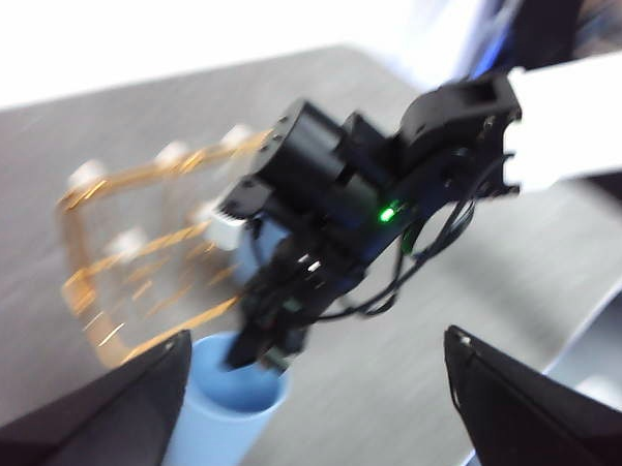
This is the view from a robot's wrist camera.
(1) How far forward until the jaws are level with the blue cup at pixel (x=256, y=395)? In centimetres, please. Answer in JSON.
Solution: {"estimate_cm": 20.8}
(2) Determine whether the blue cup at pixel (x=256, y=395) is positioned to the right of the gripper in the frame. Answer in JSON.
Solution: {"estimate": false}
